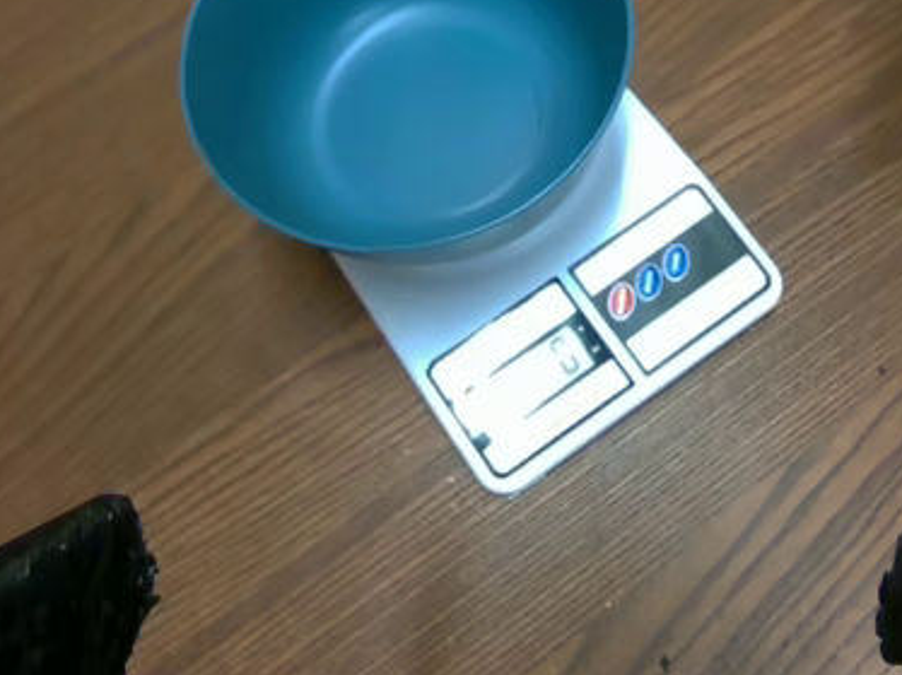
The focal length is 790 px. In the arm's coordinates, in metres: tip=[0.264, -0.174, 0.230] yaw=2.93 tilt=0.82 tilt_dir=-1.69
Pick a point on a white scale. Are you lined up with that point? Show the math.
White scale: pixel (546, 331)
Spot straight below the gripper: (579, 551)
Gap right in the image: about -0.012 m
Gap up in the image: about 0.086 m
Image right, in the arm's axes = (cos(yaw), sin(yaw)) = (cos(2.93), sin(2.93)) = (-0.978, 0.210)
Image up, in the arm's axes = (-sin(yaw), cos(yaw)) = (-0.210, -0.978)
Move = gap right * image right + gap up * image up = -0.012 * (-0.978, 0.210) + 0.086 * (-0.210, -0.978) = (-0.006, -0.087) m
Goal = tip + move = (0.264, -0.174) + (-0.006, -0.087) = (0.258, -0.261) m
Length of the move = sqrt((-0.006)^2 + (-0.087)^2) = 0.087 m
Lined up (within 0.02 m)? 0.087 >= 0.02, so no
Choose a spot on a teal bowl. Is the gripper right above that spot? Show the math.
Teal bowl: pixel (408, 56)
Spot straight below the gripper: (579, 551)
Gap right in the image: about -0.073 m
Gap up in the image: about 0.208 m
Image right, in the arm's axes = (cos(yaw), sin(yaw)) = (cos(2.93), sin(2.93)) = (-0.978, 0.210)
Image up, in the arm's axes = (-sin(yaw), cos(yaw)) = (-0.210, -0.978)
Move = gap right * image right + gap up * image up = -0.073 * (-0.978, 0.210) + 0.208 * (-0.210, -0.978) = (0.028, -0.219) m
Goal = tip + move = (0.264, -0.174) + (0.028, -0.219) = (0.292, -0.393) m
Length of the move = sqrt(0.028^2 + (-0.219)^2) = 0.221 m
Lined up (within 0.02 m)? 0.221 >= 0.02, so no
